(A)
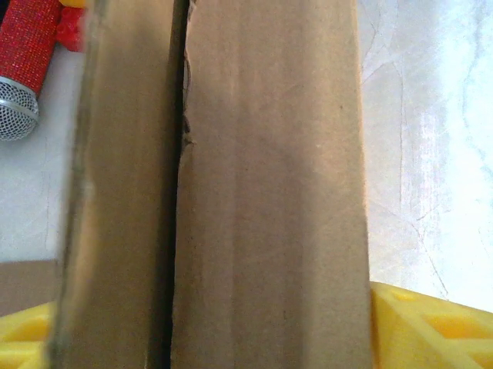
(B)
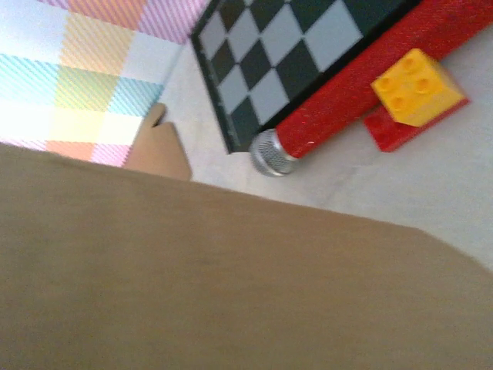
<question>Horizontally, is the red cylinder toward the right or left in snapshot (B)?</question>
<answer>right</answer>
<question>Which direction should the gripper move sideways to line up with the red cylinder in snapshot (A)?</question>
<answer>left</answer>
